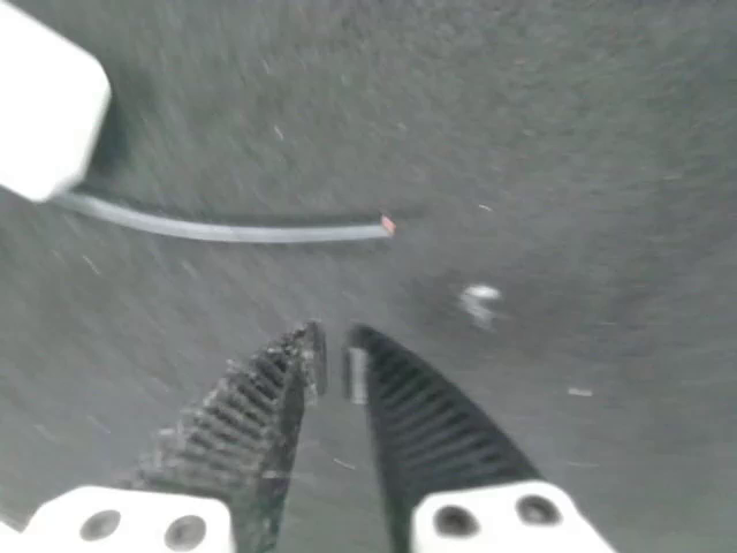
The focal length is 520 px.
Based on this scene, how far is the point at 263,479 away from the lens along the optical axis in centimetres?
8.7

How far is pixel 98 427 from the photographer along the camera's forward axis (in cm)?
17.1

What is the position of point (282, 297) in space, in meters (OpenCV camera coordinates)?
(-0.024, 0.008, 0.155)

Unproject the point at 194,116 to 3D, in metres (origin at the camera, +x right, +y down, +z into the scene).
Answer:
(-0.043, -0.039, 0.134)

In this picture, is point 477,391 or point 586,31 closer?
point 586,31

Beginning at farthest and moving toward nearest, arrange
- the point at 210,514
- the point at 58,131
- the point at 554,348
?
the point at 554,348 > the point at 58,131 > the point at 210,514

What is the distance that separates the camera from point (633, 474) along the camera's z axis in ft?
0.619

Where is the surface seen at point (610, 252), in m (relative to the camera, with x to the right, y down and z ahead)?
(0.073, -0.005, 0.154)

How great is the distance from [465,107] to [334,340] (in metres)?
0.077

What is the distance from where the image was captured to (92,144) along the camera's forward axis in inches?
5.34

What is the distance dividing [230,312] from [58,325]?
0.167 ft

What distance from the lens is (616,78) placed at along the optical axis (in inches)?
5.33

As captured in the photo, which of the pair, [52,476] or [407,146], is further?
[52,476]

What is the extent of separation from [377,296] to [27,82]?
4.03 inches

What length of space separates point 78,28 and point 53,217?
50 mm

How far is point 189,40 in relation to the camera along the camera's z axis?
127 mm

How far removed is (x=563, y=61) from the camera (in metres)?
0.133

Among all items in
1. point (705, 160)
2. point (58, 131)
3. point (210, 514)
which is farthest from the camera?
point (705, 160)

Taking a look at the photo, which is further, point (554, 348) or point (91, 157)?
point (554, 348)

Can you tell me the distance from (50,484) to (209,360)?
7.7 centimetres

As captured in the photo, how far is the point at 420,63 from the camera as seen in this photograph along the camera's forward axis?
0.132 m

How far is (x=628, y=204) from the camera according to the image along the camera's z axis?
5.86 inches
